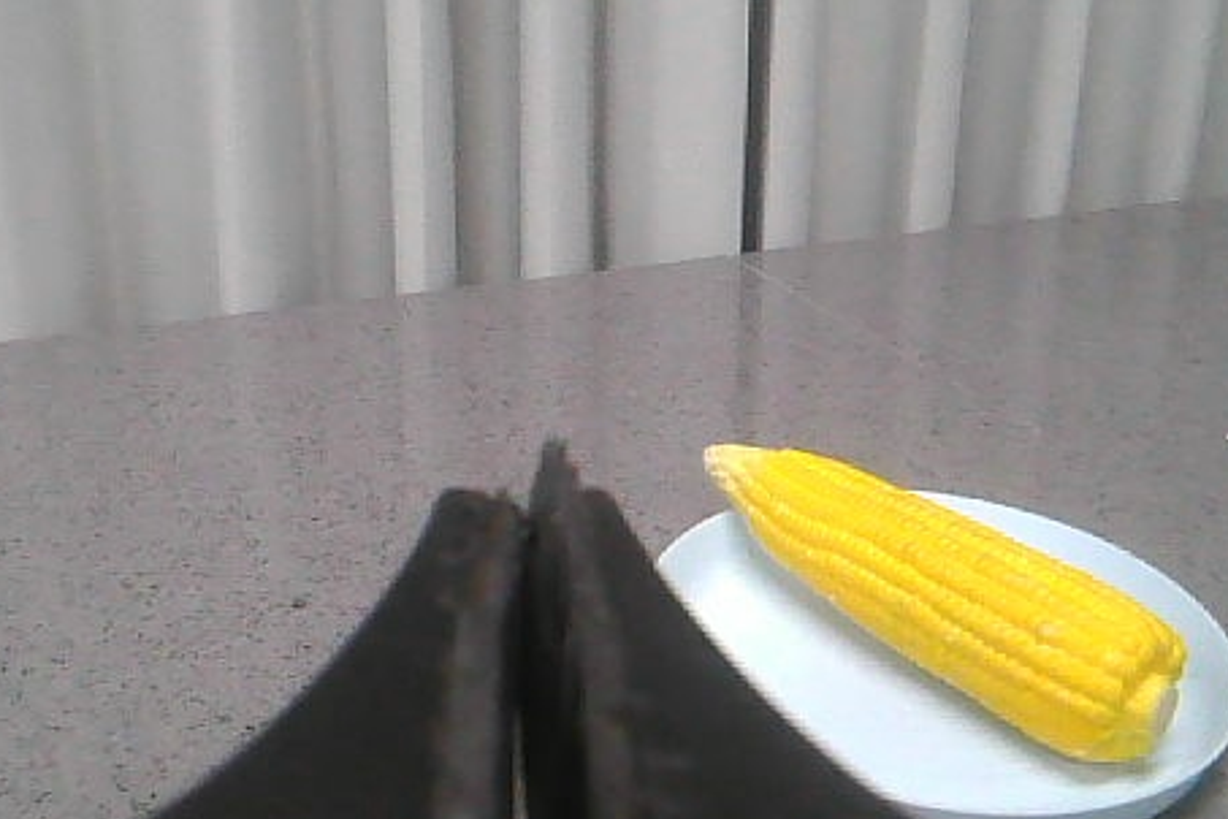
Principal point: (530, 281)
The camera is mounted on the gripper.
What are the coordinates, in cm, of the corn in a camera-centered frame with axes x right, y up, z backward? 14.9, -10.6, -38.1
